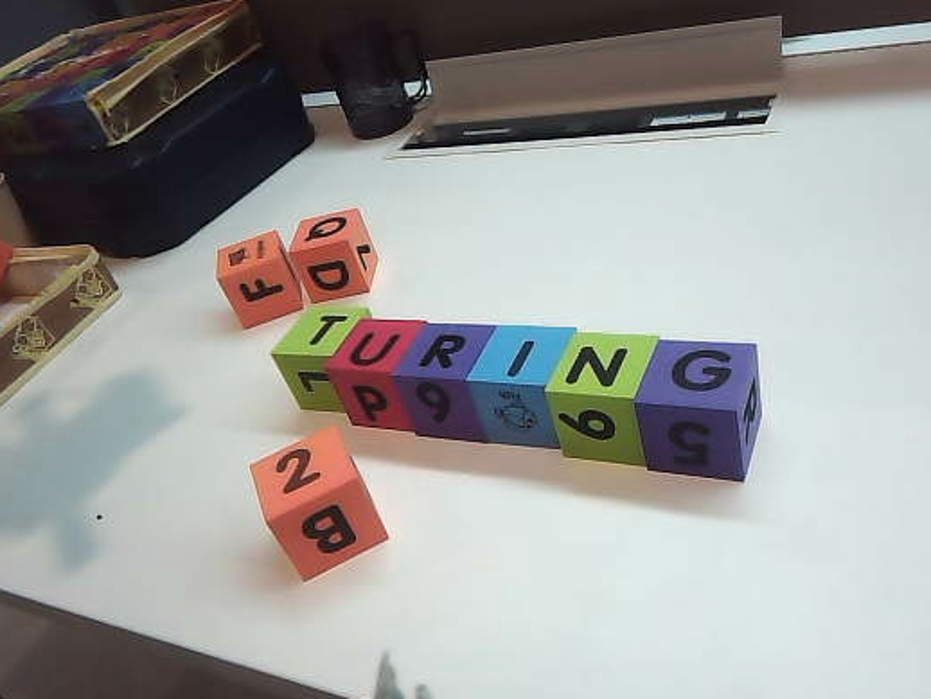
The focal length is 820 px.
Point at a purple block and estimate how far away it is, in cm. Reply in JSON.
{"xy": [698, 398], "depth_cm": 39.2}
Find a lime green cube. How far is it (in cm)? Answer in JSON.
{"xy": [590, 390], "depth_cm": 41.6}
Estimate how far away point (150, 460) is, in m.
0.559
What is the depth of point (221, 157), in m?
0.843
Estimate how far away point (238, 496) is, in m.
0.506
